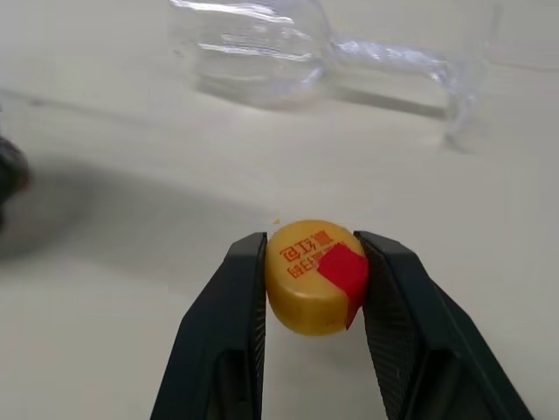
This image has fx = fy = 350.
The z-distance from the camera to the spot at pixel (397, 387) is 68 mm.
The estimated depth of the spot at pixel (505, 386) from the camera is 56 mm.
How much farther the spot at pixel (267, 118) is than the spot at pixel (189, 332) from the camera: 150 mm.
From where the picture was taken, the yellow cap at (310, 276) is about 80 mm away.
